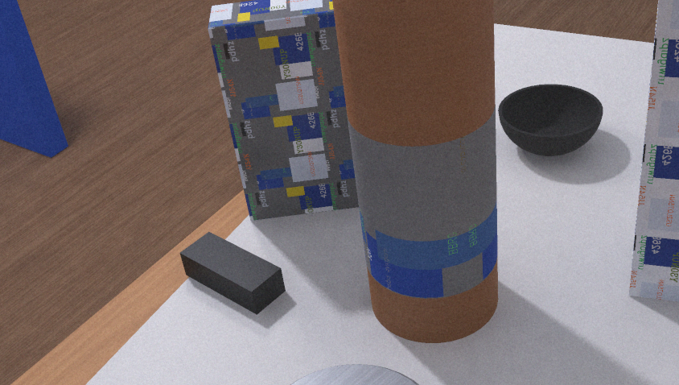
> Camera-to-bowl at [550, 118] range in mm? A rough figure will do.
767 millimetres
> Looking at this photo, what's the depth of the spot at [211, 316] in mm? A rough figure will do.
625 millimetres
> Find the depth of the block at [233, 272]. Measure in mm. A rough figure will do.
626 millimetres
> Farther one, the spot at [394, 16] or the box at [285, 105]?
the box at [285, 105]
> What's the depth to the spot at [347, 79] in mm? A rough figure will do.
493 millimetres
> Pick the nearer of the spot at [19, 171] and the spot at [234, 132].
the spot at [234, 132]
> How far is the spot at [181, 90] from me, looking through this camera in mm? A rough figure will do.
2228 millimetres
> how far away is the spot at [436, 159] from the camera in this shot
Measure in mm. A rough figure will do.
494 millimetres
